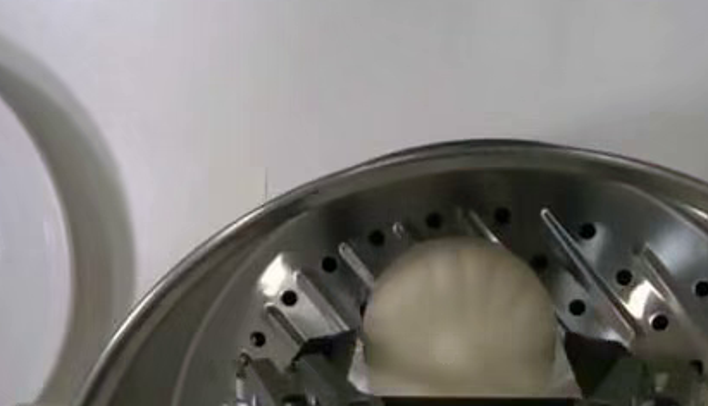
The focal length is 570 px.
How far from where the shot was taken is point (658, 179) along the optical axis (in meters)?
0.148

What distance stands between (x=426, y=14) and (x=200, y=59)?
0.150 meters

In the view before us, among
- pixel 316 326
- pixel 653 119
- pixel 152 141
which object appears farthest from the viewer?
pixel 152 141

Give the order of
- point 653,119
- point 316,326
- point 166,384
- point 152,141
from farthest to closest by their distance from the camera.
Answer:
point 152,141
point 653,119
point 316,326
point 166,384

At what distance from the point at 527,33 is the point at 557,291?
0.195 m

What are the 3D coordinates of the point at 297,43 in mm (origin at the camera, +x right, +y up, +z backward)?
(-35, 104, -377)

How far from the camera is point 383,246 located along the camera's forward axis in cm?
25.5

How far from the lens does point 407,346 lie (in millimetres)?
224

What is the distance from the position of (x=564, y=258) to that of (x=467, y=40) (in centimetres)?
18.8

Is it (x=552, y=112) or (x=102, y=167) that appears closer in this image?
(x=552, y=112)

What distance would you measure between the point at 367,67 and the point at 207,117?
0.365 ft

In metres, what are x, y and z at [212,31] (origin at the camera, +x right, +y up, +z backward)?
(-0.090, 0.111, -0.385)

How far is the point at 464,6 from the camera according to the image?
0.358 metres

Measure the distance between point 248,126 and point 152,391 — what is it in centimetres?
21.4

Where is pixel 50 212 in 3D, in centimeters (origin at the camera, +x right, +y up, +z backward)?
(-19.8, -0.6, -40.5)

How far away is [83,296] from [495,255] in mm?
309

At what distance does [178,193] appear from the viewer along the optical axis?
0.399 metres

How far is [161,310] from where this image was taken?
181mm

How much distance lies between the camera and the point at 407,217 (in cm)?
25.4

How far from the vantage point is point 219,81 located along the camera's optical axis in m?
0.387

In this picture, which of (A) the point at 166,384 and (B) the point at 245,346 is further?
(B) the point at 245,346

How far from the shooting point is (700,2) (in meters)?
0.333

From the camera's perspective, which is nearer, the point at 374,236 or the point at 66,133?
the point at 374,236
